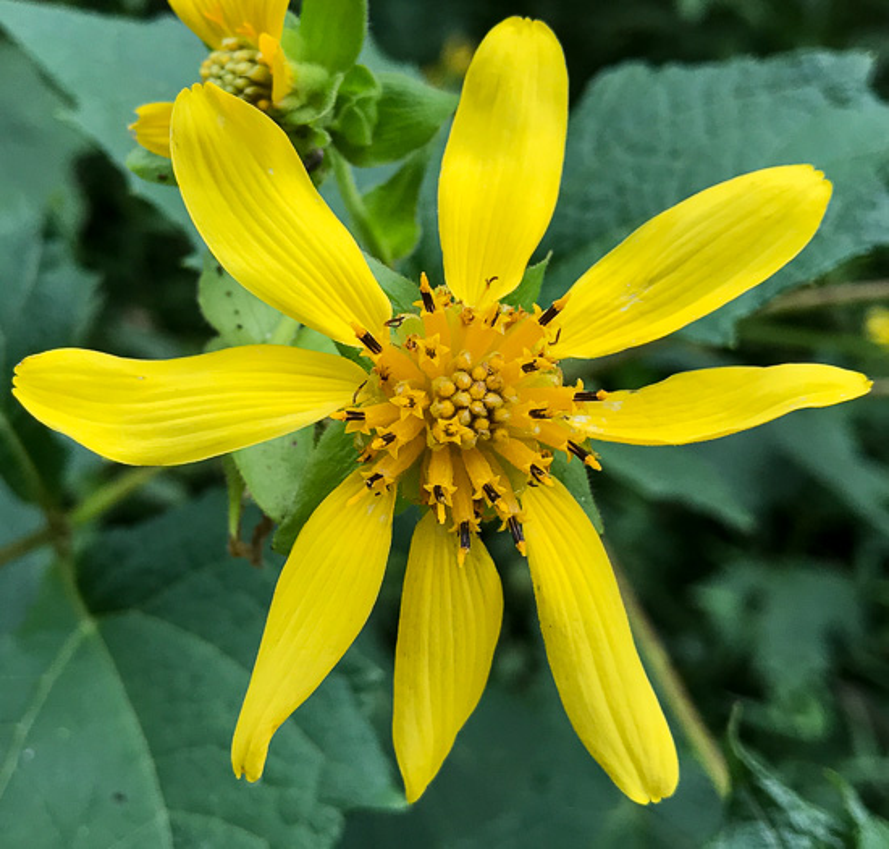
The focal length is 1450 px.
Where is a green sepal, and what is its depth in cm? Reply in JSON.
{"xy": [317, 481], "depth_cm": 9.1}
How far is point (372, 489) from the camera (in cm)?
9.1
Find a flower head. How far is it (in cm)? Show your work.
Position in the image: (448, 400)
Edges: (254, 775), (558, 44)
Span in pixels = √((558 - 254)² + (775 - 44)²) = 792 px
True span ≈ 5.1 cm
Distance = focal length × true span / span in pixels = 1450 × 5.1 / 792 = 9.3 cm
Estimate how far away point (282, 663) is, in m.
0.088
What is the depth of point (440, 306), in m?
0.093
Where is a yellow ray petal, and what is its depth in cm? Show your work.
Position in the image: (181, 400)
Edges: (23, 403), (366, 377)
Span in pixels = √((366 - 23)² + (403 - 377)²) = 344 px
True span ≈ 2.1 cm
Distance = focal length × true span / span in pixels = 1450 × 2.1 / 344 = 8.9 cm
